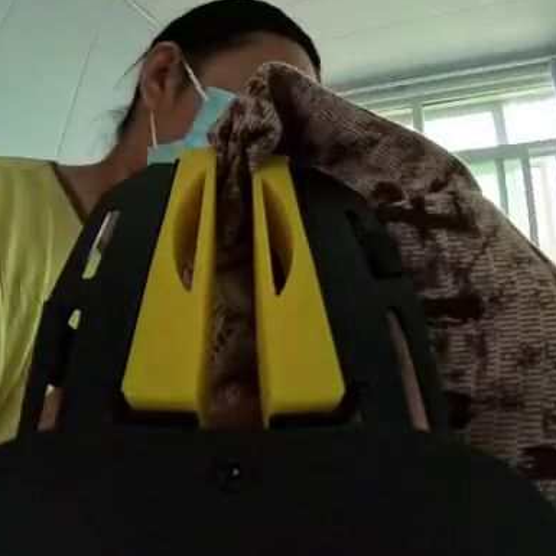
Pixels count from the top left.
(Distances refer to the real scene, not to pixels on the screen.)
Input: Please compute the straight-line distance between pixel [324, 357] and pixel [155, 484].
Output: around 1.4in
Input: Please compute the straight-line distance between pixel [321, 358] and pixel [266, 527].
Output: around 1.2in
Input: Please compute the straight-line distance between pixel [319, 394] and pixel [322, 332].
Output: around 0.5in
Input: From where this photo was taken, how far away is pixel [324, 357]?
Output: around 2.9in
Input: Range to pixel [319, 394]?
Output: around 2.7in
Input: Pixel [322, 332] is how far from the camera?
Output: around 3.0in
Input: is pixel [78, 477] further away than 1in from cam
Output: yes
Input: what is distance of pixel [155, 484] to the camera
Output: around 2.1in
